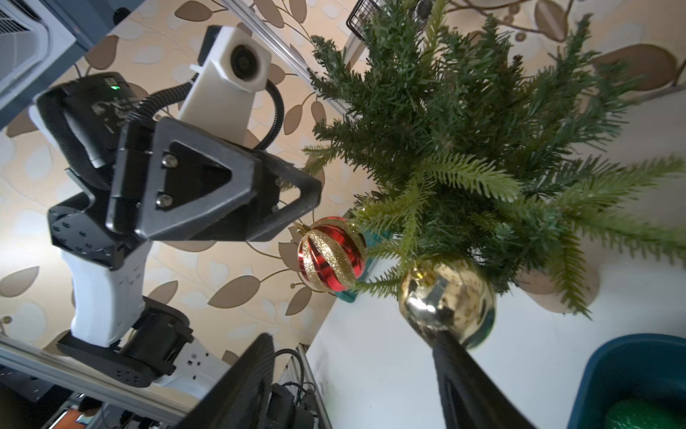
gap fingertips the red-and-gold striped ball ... 13.6 centimetres.
